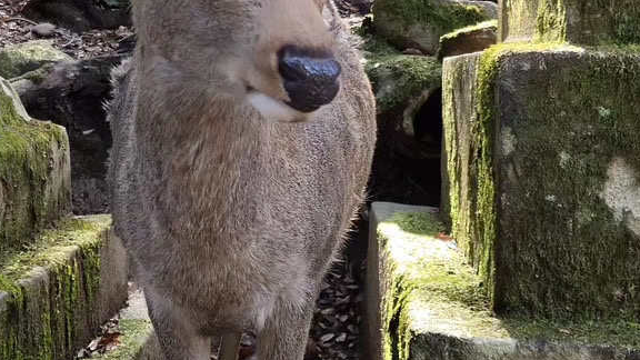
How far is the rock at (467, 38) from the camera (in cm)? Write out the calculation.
Edges: (439, 47), (496, 32)
Physical size: about 25.9 cm
Size in pixels = sqrt((496 - 439)^2 + (47 - 32)^2) = 59 px
Focal length: about 900 px
Depth = focal length * physical size / size in pixels = 900 * 25.9 / 59 = 395.1 cm
